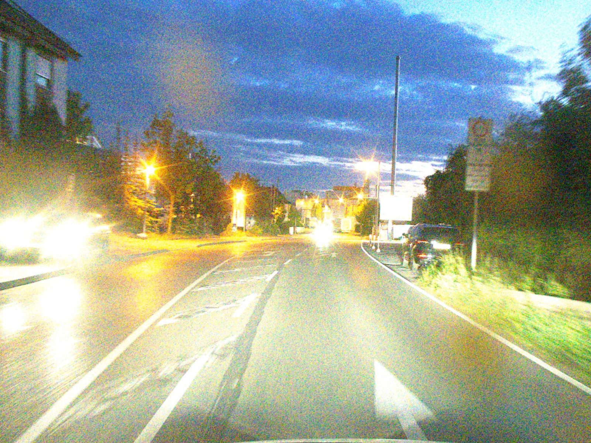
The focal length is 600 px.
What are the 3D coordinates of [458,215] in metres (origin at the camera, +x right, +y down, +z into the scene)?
(10.00, -0.34, 36.23)

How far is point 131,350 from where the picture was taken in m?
6.93

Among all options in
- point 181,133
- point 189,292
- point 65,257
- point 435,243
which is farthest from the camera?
point 181,133

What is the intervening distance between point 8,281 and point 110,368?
7.43 meters

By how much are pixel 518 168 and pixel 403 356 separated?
1200 centimetres

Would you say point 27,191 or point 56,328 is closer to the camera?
point 56,328

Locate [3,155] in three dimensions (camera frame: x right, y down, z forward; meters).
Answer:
(-11.19, -2.41, 23.32)

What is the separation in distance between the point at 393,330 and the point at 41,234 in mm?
12752

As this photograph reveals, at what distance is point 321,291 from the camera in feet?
44.7

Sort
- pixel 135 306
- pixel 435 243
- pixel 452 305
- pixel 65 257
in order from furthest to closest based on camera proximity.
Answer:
1. pixel 435 243
2. pixel 65 257
3. pixel 452 305
4. pixel 135 306

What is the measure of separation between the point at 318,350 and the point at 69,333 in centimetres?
336

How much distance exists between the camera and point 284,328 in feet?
28.3

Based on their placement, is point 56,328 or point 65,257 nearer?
point 56,328

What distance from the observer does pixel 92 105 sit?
3876 centimetres

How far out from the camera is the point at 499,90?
13.9 meters

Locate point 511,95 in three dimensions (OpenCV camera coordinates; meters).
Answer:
(5.07, -2.83, 13.84)

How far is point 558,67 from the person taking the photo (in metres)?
11.8

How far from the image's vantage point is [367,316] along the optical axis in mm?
9864

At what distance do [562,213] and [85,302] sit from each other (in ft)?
43.5

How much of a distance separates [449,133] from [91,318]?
9120 mm

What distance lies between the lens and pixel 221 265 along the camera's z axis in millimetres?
20617

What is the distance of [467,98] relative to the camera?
45.9ft
